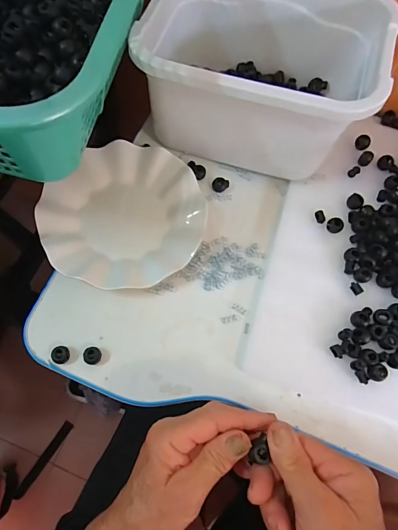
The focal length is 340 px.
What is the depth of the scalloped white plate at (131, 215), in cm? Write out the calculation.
Opposite edges: (34, 213), (207, 213)
Real span ≈ 19.5 cm
Apparent span = 207 − 34 = 173 px
Distance from the camera = focal length × real span ÷ apparent span = 340 × 19.5 ÷ 173 = 38.3 cm
